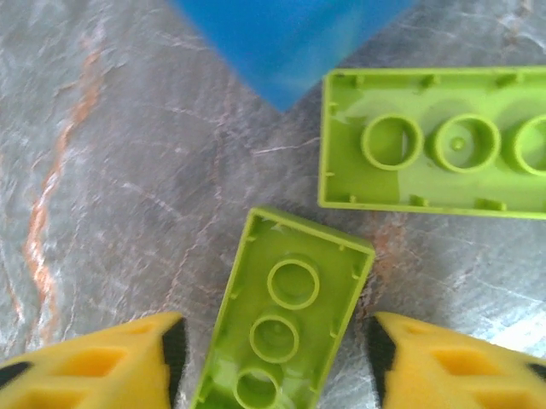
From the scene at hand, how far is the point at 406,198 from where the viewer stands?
80 mm

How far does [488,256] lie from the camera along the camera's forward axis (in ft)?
0.283

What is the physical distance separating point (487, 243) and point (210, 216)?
76 mm

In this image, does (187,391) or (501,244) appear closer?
(501,244)

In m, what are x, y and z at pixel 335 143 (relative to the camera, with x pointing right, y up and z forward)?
(0.014, 0.014, 0.081)

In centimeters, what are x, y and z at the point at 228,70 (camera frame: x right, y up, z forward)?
(-1.4, 3.7, 9.3)

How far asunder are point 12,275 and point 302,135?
11.1cm

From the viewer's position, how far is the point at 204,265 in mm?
101

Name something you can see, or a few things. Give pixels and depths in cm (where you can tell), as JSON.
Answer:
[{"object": "blue bin", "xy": [281, 35]}, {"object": "upturned green brick", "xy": [290, 311], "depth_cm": 8.9}]

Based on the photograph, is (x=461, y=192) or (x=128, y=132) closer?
(x=461, y=192)

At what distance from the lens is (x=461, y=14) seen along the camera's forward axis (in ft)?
0.265

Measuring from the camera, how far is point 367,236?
0.091 m

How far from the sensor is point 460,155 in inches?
3.06

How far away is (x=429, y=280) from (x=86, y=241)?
0.105m

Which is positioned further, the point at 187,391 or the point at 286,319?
the point at 187,391

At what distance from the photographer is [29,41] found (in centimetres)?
10.3

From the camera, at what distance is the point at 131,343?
2.78 inches

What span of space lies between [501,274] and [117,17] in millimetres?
129
